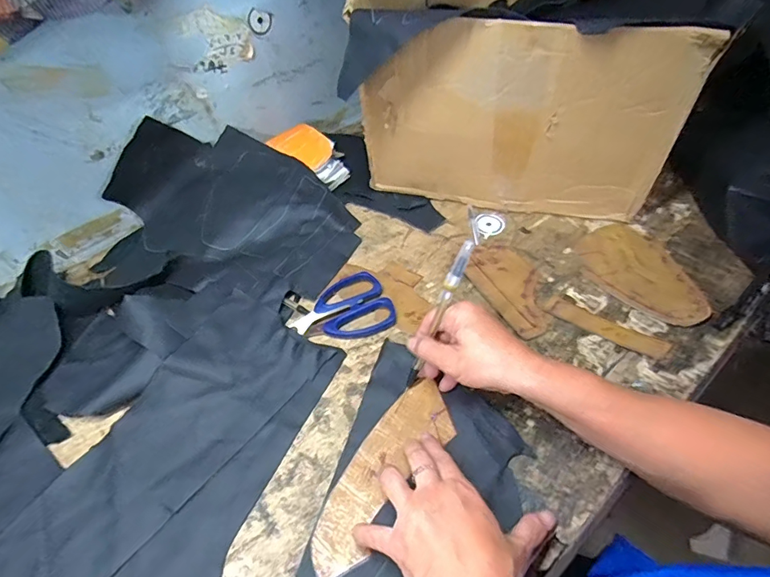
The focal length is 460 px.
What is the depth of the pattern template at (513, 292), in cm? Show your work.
Edge pixels: (475, 248), (546, 330)
Real size ≈ 12.3 cm
Apparent size = √((546 − 475)² + (330 − 248)²) = 108 px
Distance = focal length × real size / apparent size = 460 × 12.3 / 108 = 52.4 cm
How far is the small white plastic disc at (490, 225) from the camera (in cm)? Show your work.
Edge pixels: (475, 225), (505, 225)
Real size ≈ 3.9 cm
Apparent size = 505 − 475 = 30 px
Distance = focal length × real size / apparent size = 460 × 3.9 / 30 = 59.8 cm
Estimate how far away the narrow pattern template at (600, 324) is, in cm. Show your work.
Edge pixels: (547, 301), (666, 354)
Real size ≈ 13.6 cm
Apparent size = √((666 − 547)² + (354 − 301)²) = 130 px
Distance = focal length × real size / apparent size = 460 × 13.6 / 130 = 48.1 cm
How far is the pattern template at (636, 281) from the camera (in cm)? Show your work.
Edge pixels: (583, 237), (710, 316)
Real size ≈ 17.0 cm
Apparent size = √((710 − 583)² + (316 − 237)²) = 150 px
Distance = focal length × real size / apparent size = 460 × 17.0 / 150 = 52.1 cm
